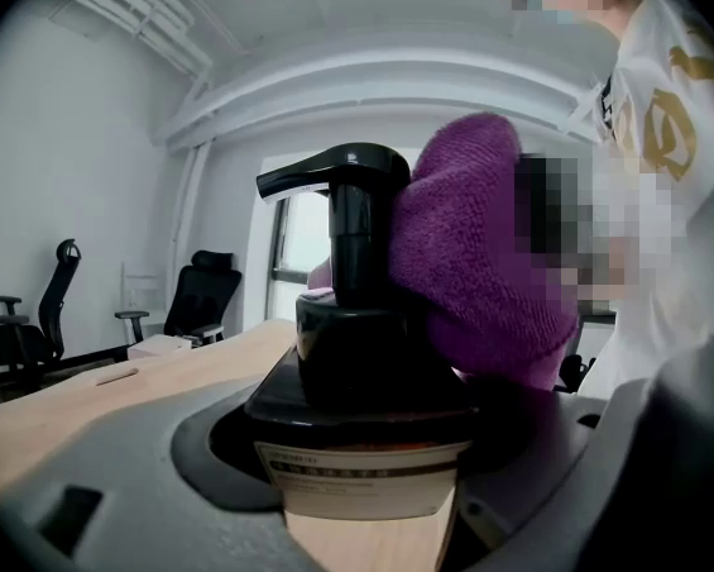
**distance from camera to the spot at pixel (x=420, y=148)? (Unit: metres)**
0.96

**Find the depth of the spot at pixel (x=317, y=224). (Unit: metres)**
1.47

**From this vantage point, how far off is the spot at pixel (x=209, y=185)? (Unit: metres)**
1.33

